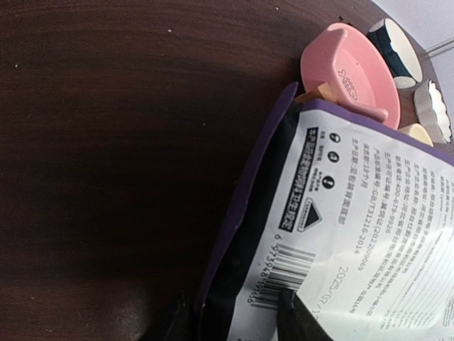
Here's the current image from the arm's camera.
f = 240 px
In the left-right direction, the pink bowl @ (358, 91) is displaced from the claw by 5 inches to the right.
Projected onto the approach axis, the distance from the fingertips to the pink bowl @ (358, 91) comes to 7 inches.
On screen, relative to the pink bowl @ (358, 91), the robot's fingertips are lower.
